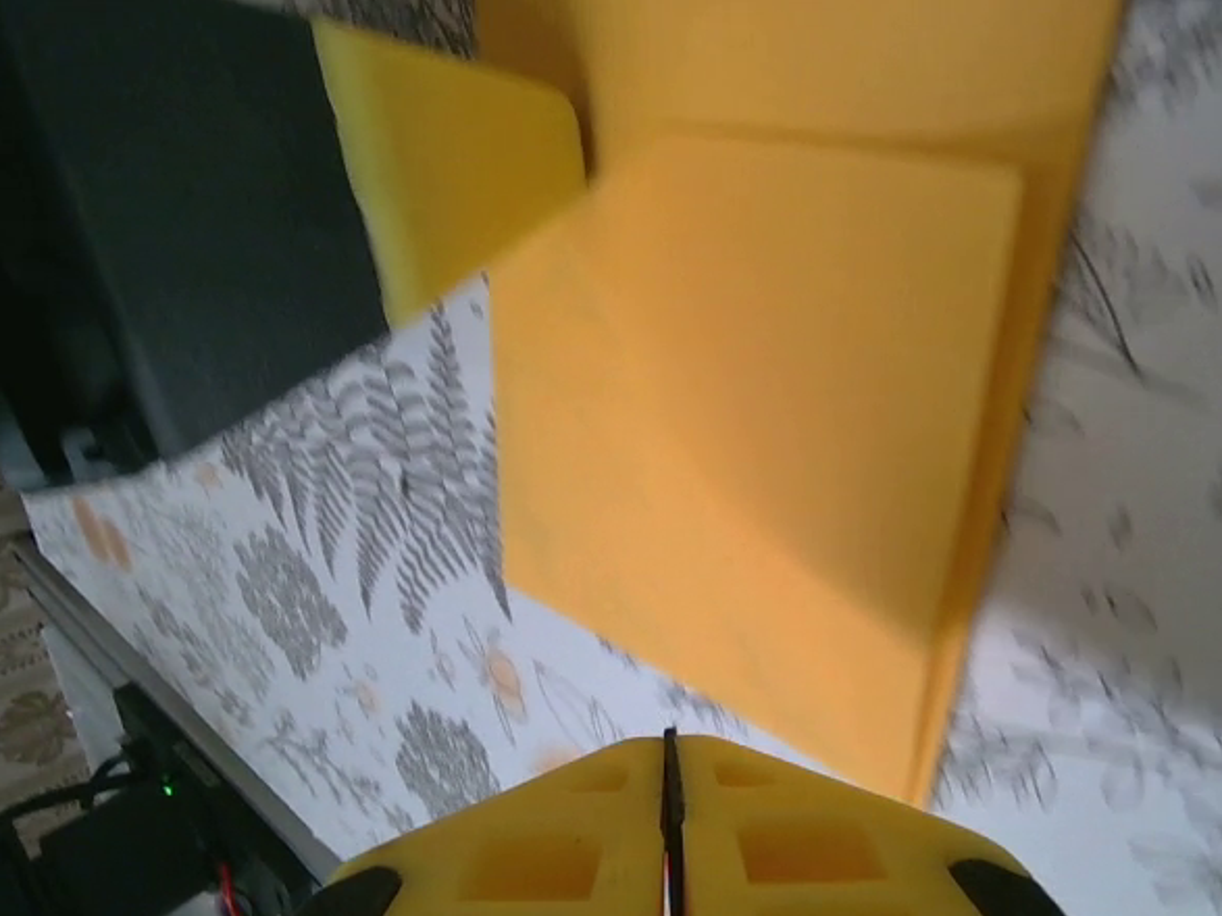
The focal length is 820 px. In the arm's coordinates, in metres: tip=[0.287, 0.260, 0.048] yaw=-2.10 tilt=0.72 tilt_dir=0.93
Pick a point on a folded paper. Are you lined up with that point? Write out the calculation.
Folded paper: pixel (760, 400)
Where the gripper would land, going straight down: (831, 635)
Offset right in the image ≈ -0.013 m
Offset up in the image ≈ 0.033 m
Image right, in the arm's axes = (cos(yaw), sin(yaw)) = (cos(-2.10), sin(-2.10)) = (-0.505, -0.863)
Image up, in the arm's axes = (-sin(yaw), cos(yaw)) = (0.863, -0.505)
Move = offset right · image right + offset up · image up = -0.013 · (-0.505, -0.863) + 0.033 · (0.863, -0.505) = (0.035, -0.005) m
Target = tip + move = (0.287, 0.260) + (0.035, -0.005) = (0.322, 0.255) m
Distance to move = √(0.035² + (-0.005)²) = 0.035 m
Lined up (within 0.02 m)? 0.035 ≥ 0.02, so no
